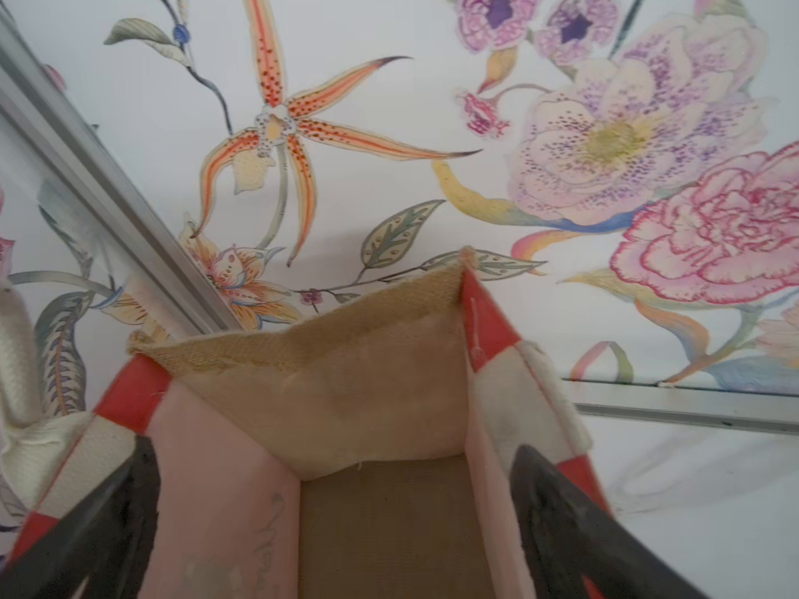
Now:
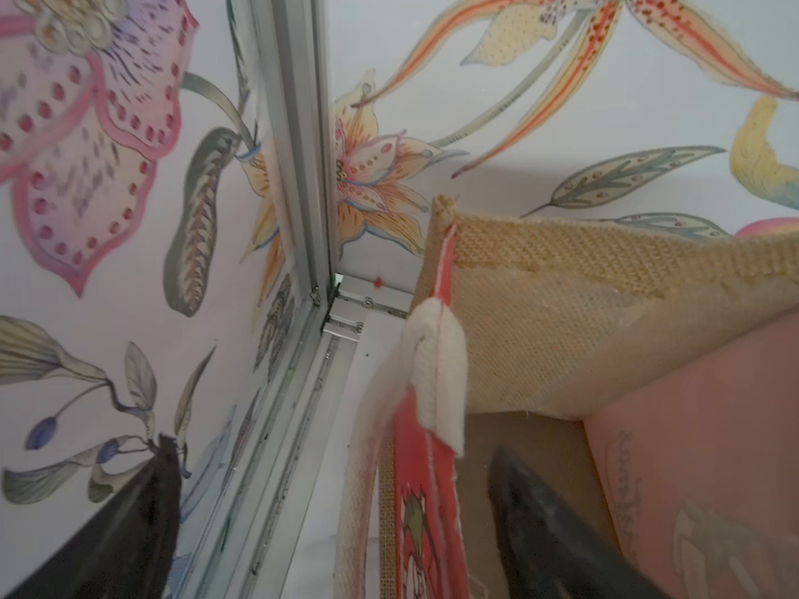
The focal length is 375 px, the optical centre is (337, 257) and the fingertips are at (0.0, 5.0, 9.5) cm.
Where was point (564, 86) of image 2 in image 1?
[307, 189]
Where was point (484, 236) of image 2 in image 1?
[169, 355]
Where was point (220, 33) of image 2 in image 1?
[43, 235]
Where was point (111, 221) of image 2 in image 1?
out of view
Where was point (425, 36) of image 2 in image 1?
[201, 184]
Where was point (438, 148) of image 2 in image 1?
[264, 249]
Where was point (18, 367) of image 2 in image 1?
out of view
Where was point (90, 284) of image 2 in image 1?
out of view
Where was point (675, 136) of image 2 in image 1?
[404, 200]
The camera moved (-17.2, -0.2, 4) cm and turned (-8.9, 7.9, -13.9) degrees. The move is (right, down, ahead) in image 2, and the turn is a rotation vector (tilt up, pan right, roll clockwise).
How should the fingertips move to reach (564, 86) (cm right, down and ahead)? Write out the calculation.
In image 1: (307, 189)
Lens distortion: small
Corrected for the turn = (307, 189) rotated by (8.9, -7.9, 13.9) degrees = (278, 113)
Disparity in x = 278 - 564 = -286 px
Pixels from centre = 278 - 337 = -59 px
Depth = (focal length × move right - pixels from centre × move ahead) / disparity = (375 × (-17.2) - (-59) × 4) / (-286) = (-6450 - (-236)) / (-286) = -6214 / (-286) = 21.7 cm
Right of the camera ≈ 13.2 cm
Down from the camera ≈ -9.3 cm
From the fingertips = (right, down, depth) - fingertips = (13.2, -9.3, 21.7) - (0.0, 5.0, 9.5) = (13.2, -14.3, 12.2) cm
Between the fingers? no
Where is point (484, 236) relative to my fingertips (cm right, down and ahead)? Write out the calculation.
In image 1: (169, 355)
Lens distortion: small
Corrected for the turn = (169, 355) rotated by (8.9, -7.9, 13.9) degrees = (94, 249)
Disparity in x = 94 - 484 = -390 px
Pixels from centre = 94 - 337 = -243 px
Depth = (focal length × move right - pixels from centre × move ahead) / disparity = (375 × (-17.2) - (-243) × 4) / (-390) = (-6450 - (-972)) / (-390) = -5478 / (-390) = 14.0 cm
Right of the camera = (x - centre x) × depth / focal length = (484 - 337) × 14.0 / 375 = 5.5 cm
Down from the camera = (y - centre y) × depth / focal length = (236 - 257) × 14.0 / 375 = -0.8 cm
From the fingertips = (right, down, depth) - fingertips = (5.5, -0.8, 14.0) - (0.0, 5.0, 9.5) = (5.5, -5.8, 4.5) cm
Between the fingers? no
